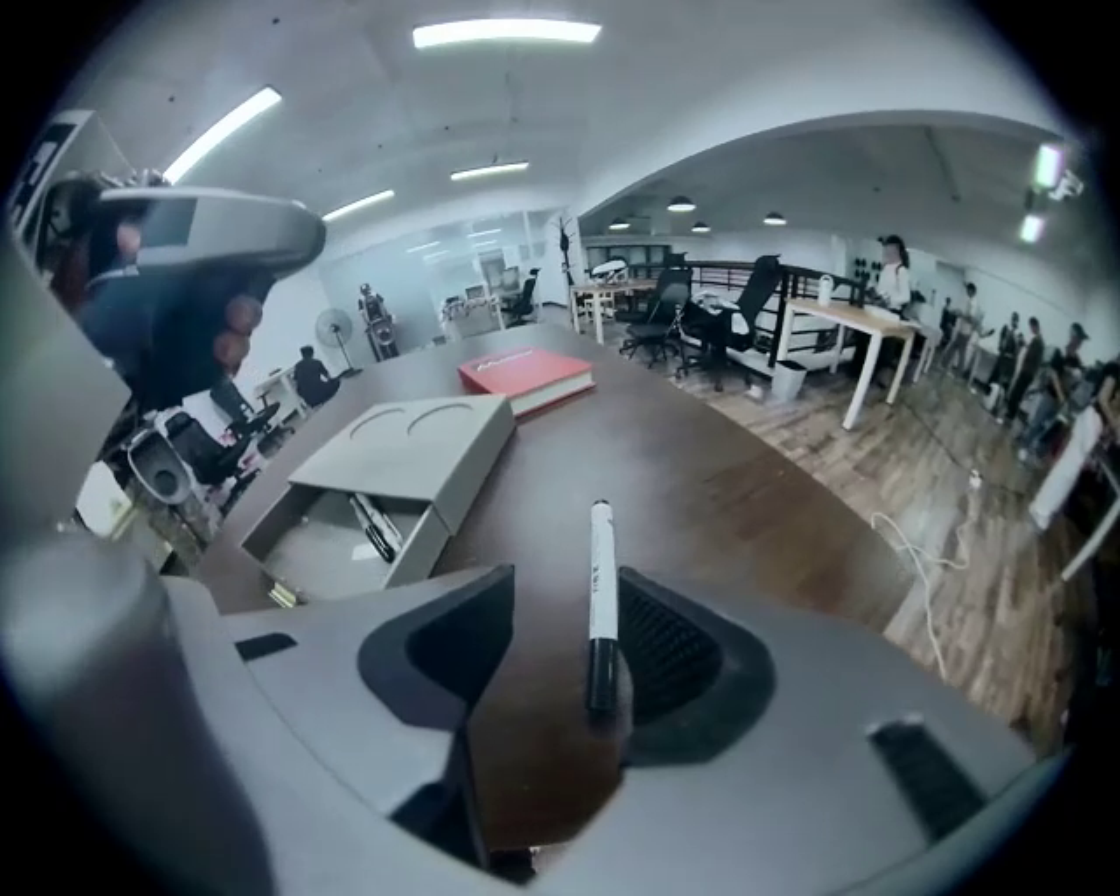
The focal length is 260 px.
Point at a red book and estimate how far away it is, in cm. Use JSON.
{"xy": [534, 378], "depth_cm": 38.9}
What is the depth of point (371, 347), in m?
4.422
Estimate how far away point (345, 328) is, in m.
4.000
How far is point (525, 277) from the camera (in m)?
4.710
